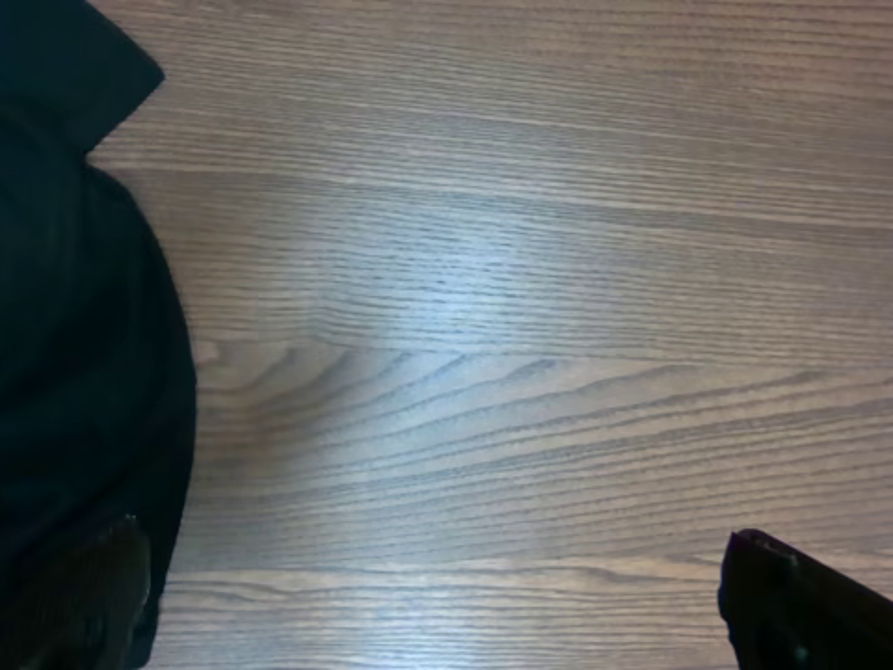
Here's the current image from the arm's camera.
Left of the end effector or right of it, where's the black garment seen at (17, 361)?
Left
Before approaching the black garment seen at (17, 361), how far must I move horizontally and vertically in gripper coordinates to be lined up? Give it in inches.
8.0 in left, then 2.5 in down
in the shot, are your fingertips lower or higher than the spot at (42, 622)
Higher
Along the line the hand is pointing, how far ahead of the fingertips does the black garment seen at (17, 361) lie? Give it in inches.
7.1 in
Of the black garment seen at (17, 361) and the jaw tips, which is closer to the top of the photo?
The black garment seen at (17, 361)
